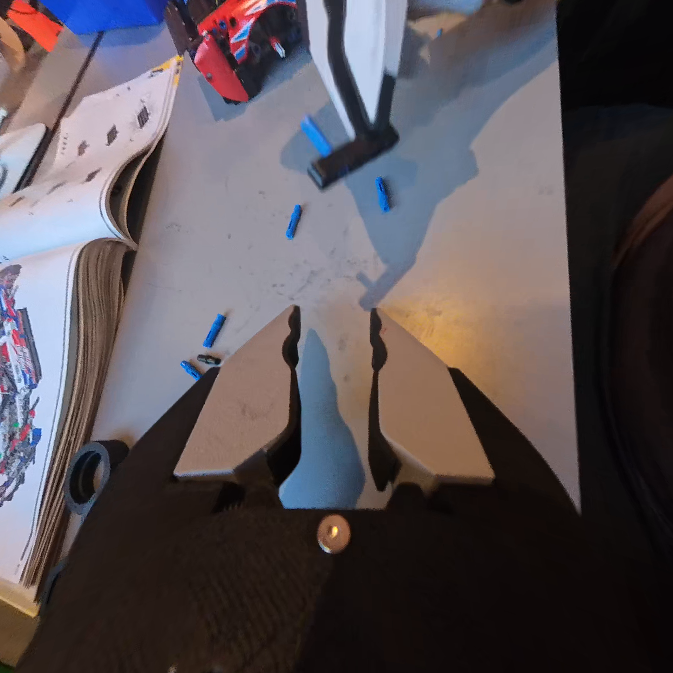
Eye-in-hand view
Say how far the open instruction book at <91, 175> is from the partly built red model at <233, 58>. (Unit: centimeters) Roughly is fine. ~17 cm
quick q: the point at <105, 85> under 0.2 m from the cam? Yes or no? No
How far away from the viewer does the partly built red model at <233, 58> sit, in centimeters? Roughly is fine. It's roughly 24 cm from the lens.
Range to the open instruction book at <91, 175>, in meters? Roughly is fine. Estimated at 0.26 m.
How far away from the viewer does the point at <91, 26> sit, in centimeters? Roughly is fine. I'd say 45 cm.
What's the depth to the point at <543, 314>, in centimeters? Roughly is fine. The point at <543, 314> sits about 13 cm away.
